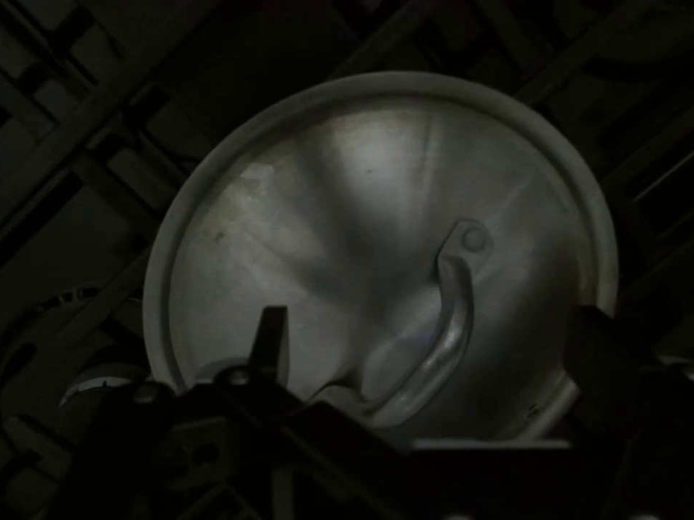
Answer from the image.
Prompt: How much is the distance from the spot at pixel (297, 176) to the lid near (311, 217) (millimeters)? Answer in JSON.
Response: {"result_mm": 17}

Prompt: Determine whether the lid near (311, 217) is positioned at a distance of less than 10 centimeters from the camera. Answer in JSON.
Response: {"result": false}

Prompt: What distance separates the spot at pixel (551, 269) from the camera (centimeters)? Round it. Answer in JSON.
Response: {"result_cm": 22}

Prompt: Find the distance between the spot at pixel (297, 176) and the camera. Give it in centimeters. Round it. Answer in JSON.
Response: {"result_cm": 20}

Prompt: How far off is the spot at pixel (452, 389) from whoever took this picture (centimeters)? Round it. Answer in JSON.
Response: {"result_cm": 23}

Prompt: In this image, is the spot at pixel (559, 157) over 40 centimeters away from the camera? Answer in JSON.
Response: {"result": false}

